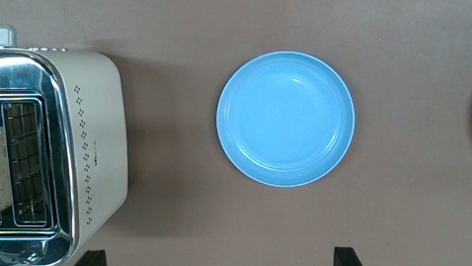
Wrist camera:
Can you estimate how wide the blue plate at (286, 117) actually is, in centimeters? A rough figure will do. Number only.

20

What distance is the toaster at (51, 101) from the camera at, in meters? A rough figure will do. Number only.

0.40

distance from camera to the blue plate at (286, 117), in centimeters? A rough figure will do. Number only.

57

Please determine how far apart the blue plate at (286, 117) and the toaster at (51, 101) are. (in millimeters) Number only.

313

